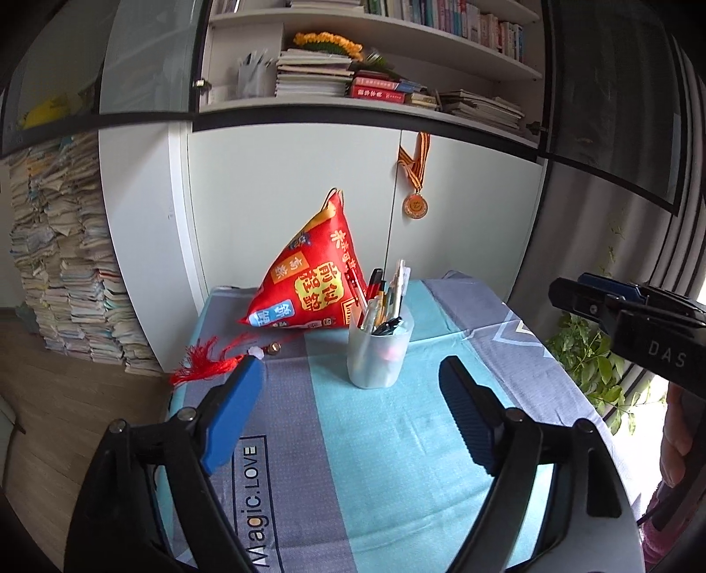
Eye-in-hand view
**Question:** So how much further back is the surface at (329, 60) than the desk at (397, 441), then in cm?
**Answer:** 23.0

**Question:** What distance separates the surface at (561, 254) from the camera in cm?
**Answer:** 71.7

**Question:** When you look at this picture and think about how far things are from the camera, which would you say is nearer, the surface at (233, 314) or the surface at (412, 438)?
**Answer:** surface at (412, 438)

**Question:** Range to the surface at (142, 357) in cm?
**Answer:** 79.3

